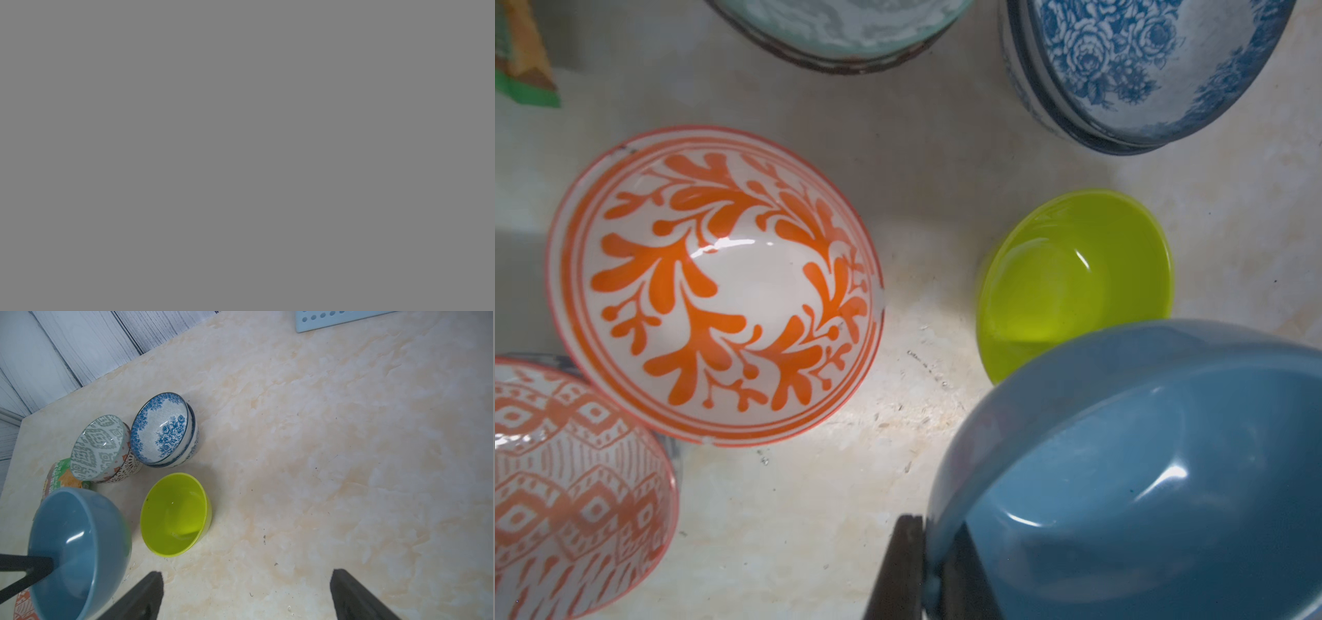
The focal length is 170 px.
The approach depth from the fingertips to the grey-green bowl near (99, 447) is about 24.7 cm.
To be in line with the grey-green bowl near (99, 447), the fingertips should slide 27.8 cm left.
